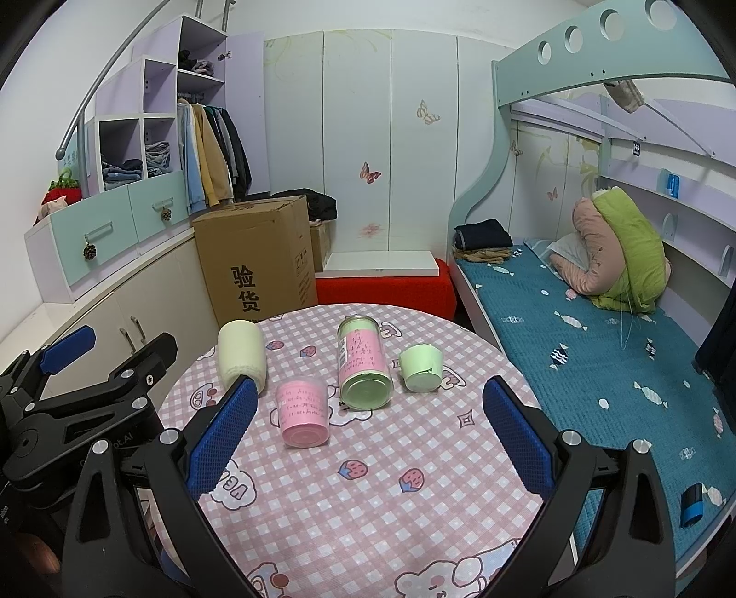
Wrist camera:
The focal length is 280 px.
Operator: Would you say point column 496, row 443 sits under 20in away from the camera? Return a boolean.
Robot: True
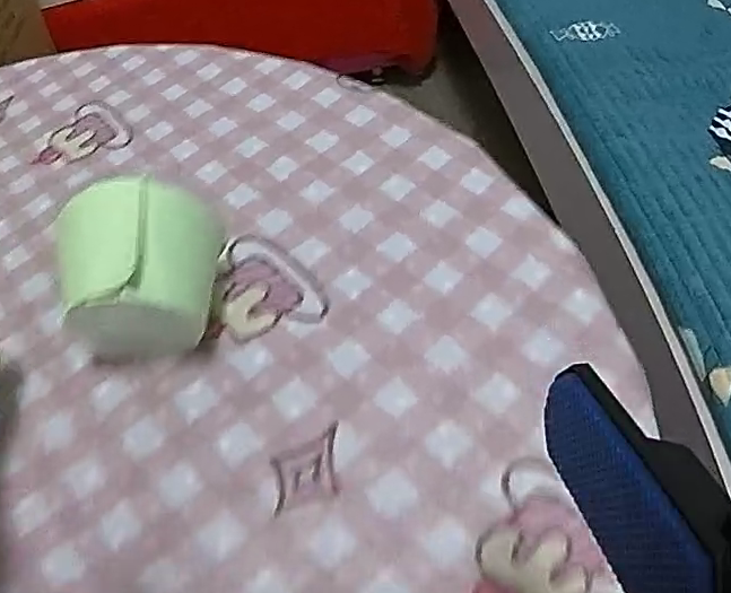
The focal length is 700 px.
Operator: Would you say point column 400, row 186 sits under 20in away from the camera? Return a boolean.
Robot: True
